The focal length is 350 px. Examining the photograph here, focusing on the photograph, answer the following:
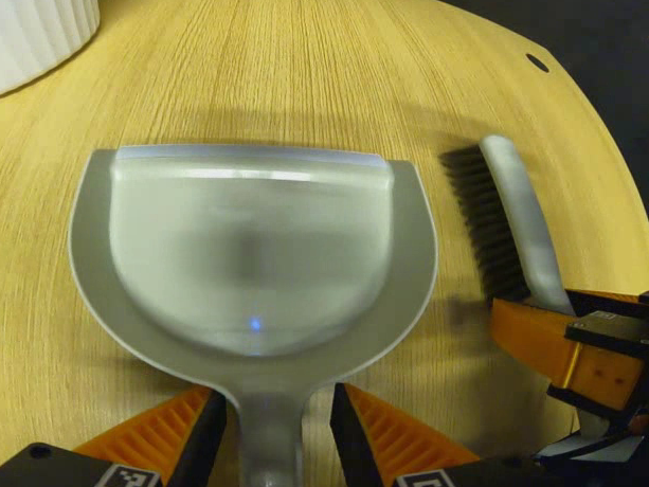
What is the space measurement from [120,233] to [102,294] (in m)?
0.04

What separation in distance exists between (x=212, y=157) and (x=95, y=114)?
0.11 metres

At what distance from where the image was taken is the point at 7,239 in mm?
135

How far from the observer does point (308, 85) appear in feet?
0.73

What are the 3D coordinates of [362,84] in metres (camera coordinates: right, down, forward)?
(0.034, -0.141, 0.239)

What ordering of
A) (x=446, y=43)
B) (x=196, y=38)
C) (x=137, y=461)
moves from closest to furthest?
(x=137, y=461), (x=196, y=38), (x=446, y=43)

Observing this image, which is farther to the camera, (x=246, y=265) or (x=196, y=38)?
(x=196, y=38)

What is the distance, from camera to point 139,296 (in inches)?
5.27

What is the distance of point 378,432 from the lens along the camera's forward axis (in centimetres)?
9.4

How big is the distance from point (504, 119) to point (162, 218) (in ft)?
1.03

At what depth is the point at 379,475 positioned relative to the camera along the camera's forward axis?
0.07 meters

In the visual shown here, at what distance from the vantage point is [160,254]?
142mm

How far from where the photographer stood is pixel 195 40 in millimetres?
217

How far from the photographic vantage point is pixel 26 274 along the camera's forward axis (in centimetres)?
13.4

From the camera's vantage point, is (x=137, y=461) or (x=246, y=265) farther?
(x=246, y=265)

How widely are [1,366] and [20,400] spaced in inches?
1.00

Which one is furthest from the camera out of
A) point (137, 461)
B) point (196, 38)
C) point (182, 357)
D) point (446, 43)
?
point (446, 43)

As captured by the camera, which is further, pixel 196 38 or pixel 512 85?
pixel 512 85

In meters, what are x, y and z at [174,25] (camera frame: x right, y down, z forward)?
(-0.123, -0.224, 0.220)

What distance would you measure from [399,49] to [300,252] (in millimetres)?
266

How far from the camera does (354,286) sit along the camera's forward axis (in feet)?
0.52

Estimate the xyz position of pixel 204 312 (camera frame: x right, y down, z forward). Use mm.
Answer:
(-52, 35, 139)

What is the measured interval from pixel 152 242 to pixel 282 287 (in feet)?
0.21
